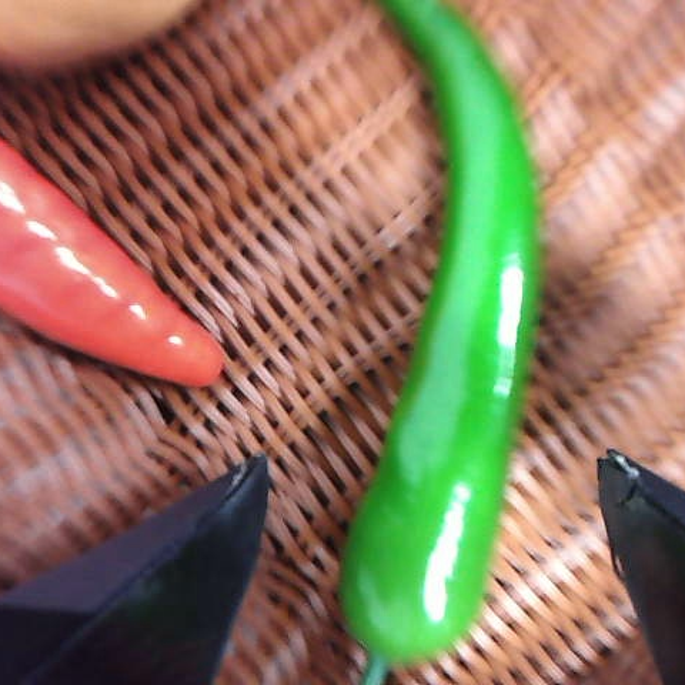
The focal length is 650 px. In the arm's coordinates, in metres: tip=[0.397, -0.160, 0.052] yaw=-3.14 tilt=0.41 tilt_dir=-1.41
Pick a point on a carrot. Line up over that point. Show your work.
Carrot: pixel (67, 271)
Spot straight below the gripper: (437, 470)
Offset right in the picture ≈ -0.083 m
Offset up in the picture ≈ 0.044 m
Picture right, in the arm's axes = (cos(yaw), sin(yaw)) = (cos(-3.14), sin(-3.14)) = (-1.000, -0.002)
Picture up, in the arm's axes = (-sin(yaw), cos(yaw)) = (0.002, -1.000)
Move = offset right · picture right + offset up · picture up = -0.083 · (-1.000, -0.002) + 0.044 · (0.002, -1.000) = (0.083, -0.044) m
New position = tip + move = (0.397, -0.160) + (0.083, -0.044) = (0.480, -0.204) m
Length of the move = √(0.083² + (-0.044)²) = 0.094 m
Lined up before moving (within 0.02 m)? 0.094 ≥ 0.02, so no
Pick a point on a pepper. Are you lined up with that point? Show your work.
Pepper: pixel (454, 371)
Spot straight below the gripper: (437, 470)
Offset right in the picture ≈ 0.003 m
Offset up in the picture ≈ 0.021 m
Picture right, in the arm's axes = (cos(yaw), sin(yaw)) = (cos(-3.14), sin(-3.14)) = (-1.000, -0.002)
Picture up, in the arm's axes = (-sin(yaw), cos(yaw)) = (0.002, -1.000)
Move = offset right · picture right + offset up · picture up = 0.003 · (-1.000, -0.002) + 0.021 · (0.002, -1.000) = (-0.003, -0.021) m
New position = tip + move = (0.397, -0.160) + (-0.003, -0.021) = (0.394, -0.181) m
Length of the move = √((-0.003)² + (-0.021)²) = 0.021 m
Lined up (within 0.02 m)? 0.021 ≥ 0.02, so no
